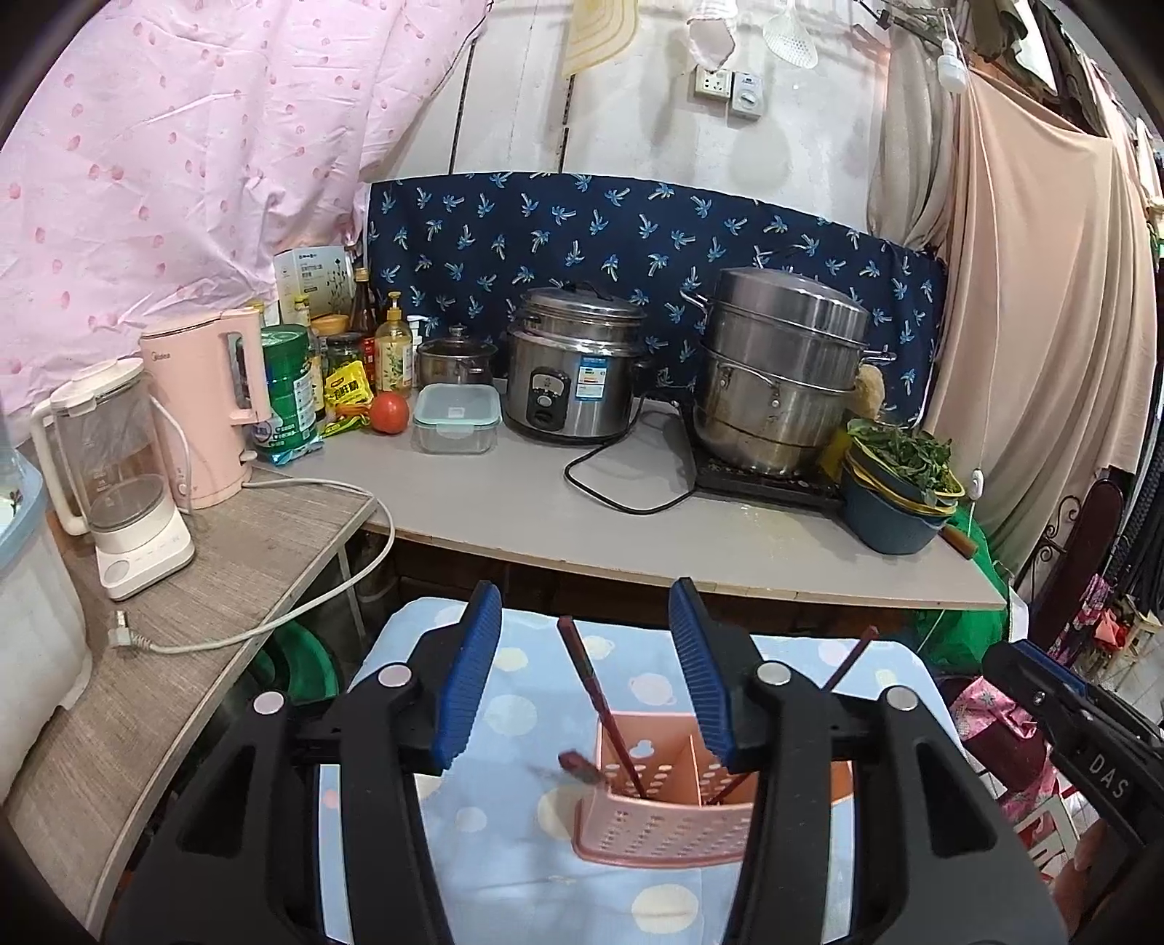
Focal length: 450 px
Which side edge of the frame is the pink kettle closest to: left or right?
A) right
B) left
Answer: B
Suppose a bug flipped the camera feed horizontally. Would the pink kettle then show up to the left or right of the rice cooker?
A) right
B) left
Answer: A
